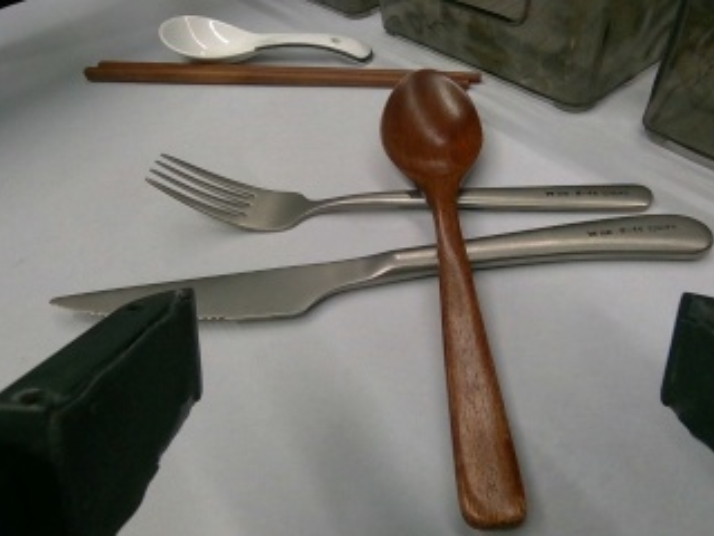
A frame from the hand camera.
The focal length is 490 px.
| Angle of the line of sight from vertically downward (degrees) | 42 deg |
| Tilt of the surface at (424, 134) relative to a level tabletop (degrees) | 17 deg |
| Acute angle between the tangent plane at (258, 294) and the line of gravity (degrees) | 87 deg |
